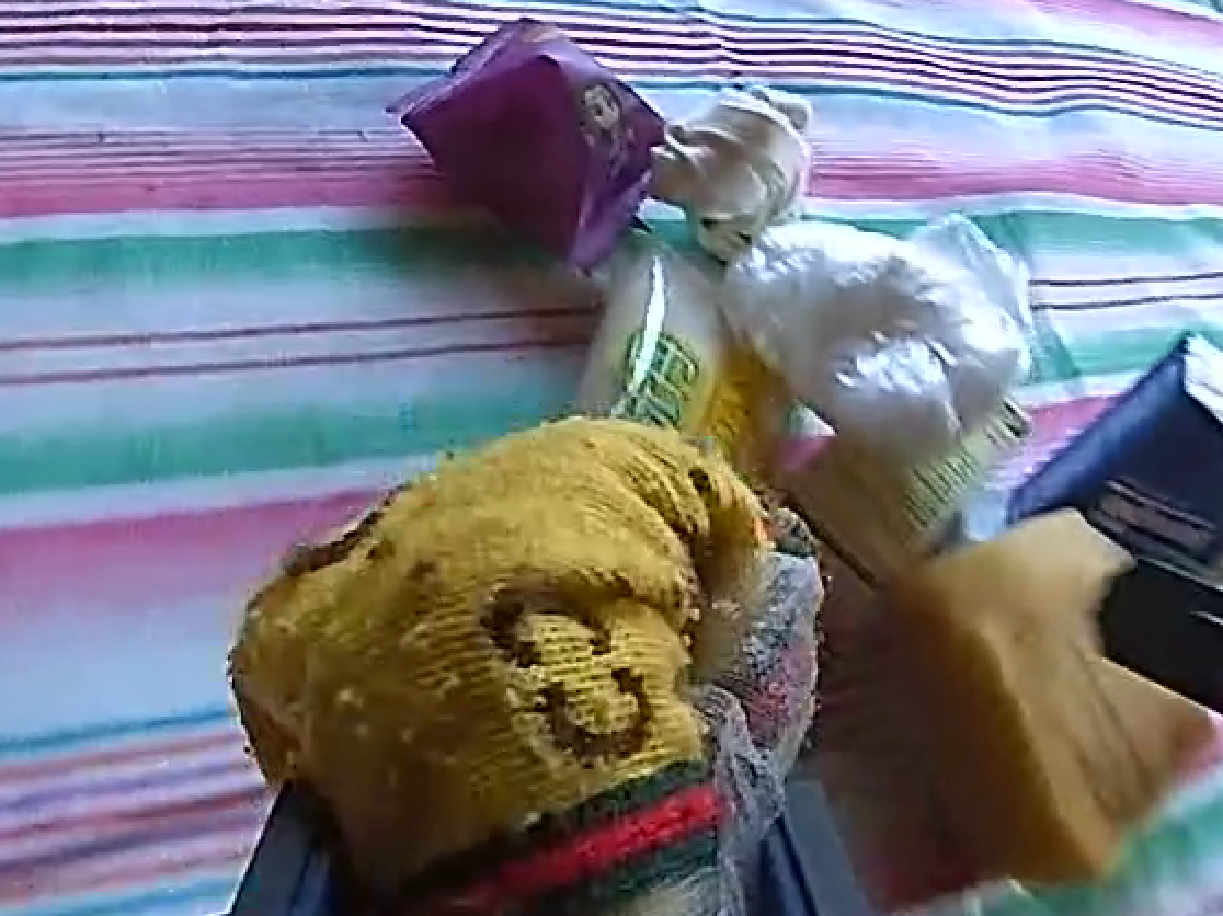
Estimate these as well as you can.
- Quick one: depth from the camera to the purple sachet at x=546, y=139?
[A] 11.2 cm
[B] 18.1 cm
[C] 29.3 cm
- C
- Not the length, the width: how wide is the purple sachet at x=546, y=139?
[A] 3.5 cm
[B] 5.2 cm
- B
